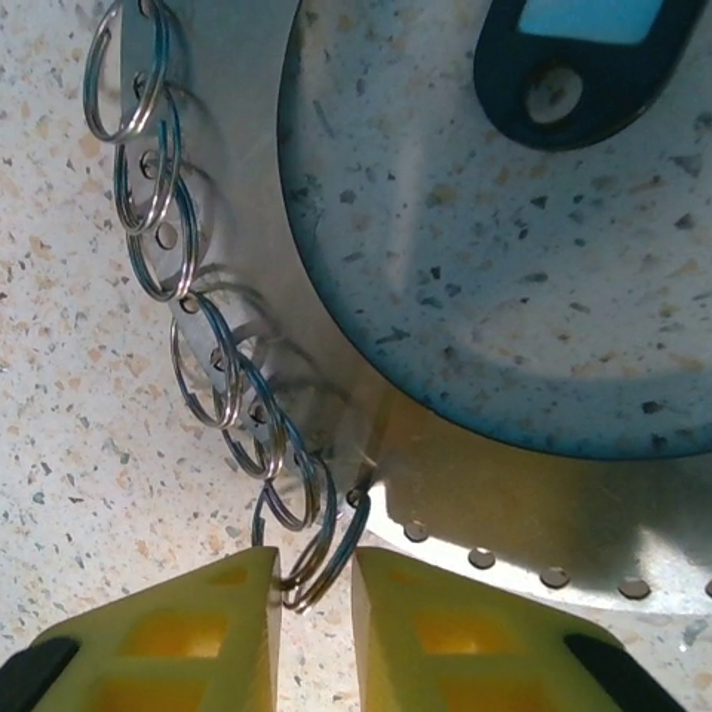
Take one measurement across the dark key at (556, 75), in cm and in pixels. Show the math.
Actual span ≈ 2.2 cm
Edges: (473, 75), (672, 75)
Span in the image = 672 − 473 = 199 px
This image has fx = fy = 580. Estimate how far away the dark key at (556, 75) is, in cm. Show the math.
Depth = focal length × actual span / span in the image = 580 × 2.2 / 199 = 6.4 cm
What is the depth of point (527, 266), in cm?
8.1
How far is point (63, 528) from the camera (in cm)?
13.8
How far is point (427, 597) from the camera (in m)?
0.073
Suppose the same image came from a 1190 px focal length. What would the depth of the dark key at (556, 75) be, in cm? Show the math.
Depth = focal length × actual span / span in the image = 1190 × 2.2 / 199 = 13.2 cm
